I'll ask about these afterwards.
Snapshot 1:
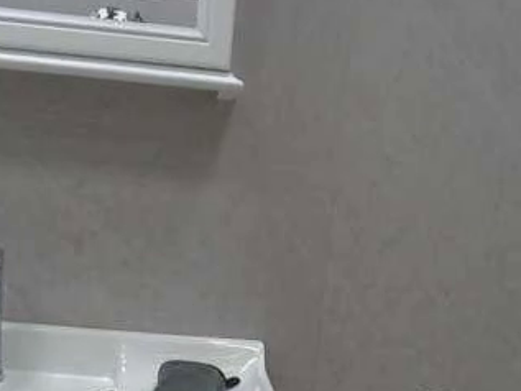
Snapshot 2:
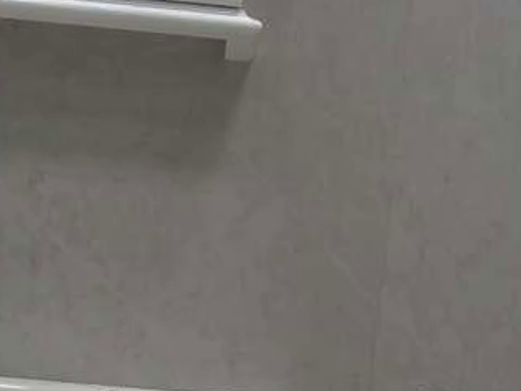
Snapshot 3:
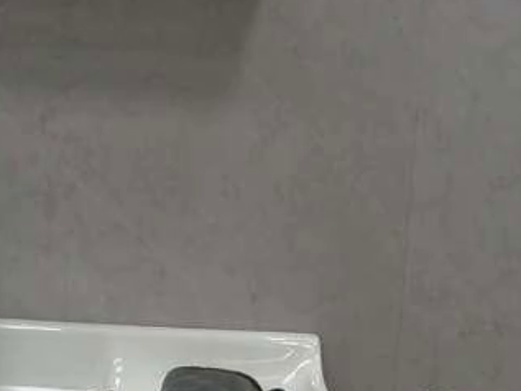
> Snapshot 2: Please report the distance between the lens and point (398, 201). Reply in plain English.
71.3 cm from the camera.
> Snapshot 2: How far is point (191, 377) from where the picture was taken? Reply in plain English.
Roughly 69.8 cm.
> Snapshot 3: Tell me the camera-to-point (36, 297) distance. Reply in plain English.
The camera is 68.2 cm from point (36, 297).
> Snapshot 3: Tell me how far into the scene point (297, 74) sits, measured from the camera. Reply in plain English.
It's roughly 68.0 cm from the lens.
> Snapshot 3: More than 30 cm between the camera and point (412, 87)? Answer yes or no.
Yes
